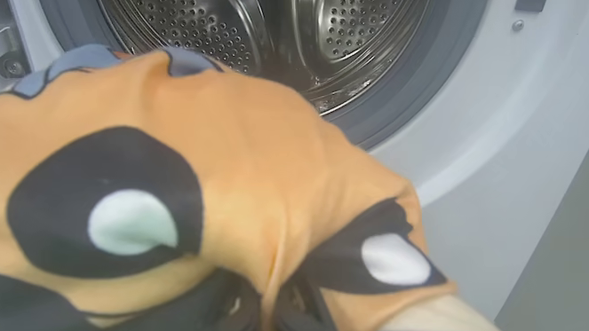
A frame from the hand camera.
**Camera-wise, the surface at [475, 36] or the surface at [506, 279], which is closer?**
The surface at [475, 36].

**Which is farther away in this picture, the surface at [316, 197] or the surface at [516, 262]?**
The surface at [516, 262].

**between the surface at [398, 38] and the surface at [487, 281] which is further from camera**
The surface at [487, 281].

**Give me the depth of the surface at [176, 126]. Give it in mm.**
93 millimetres.

